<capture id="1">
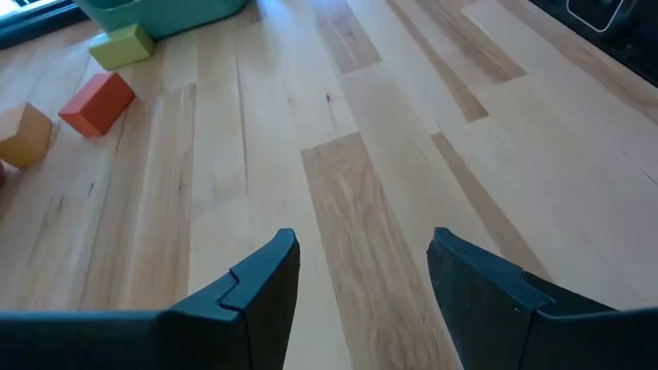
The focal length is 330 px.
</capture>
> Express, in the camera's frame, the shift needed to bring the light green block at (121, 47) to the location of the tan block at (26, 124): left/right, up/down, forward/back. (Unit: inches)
left 2.1 in; down 4.1 in; back 2.5 in
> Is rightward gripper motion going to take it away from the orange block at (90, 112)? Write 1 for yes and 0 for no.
1
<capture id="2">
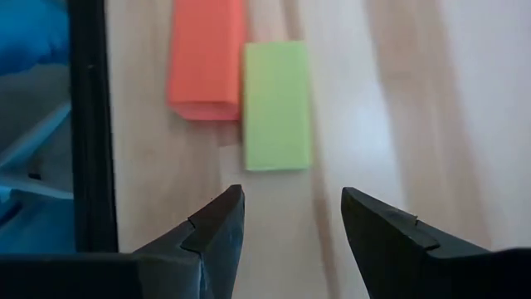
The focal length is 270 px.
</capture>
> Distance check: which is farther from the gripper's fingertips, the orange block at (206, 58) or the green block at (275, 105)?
the orange block
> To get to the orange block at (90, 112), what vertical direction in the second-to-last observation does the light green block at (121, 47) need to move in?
down
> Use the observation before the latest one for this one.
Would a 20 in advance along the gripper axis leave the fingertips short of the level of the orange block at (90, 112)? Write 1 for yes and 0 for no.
0
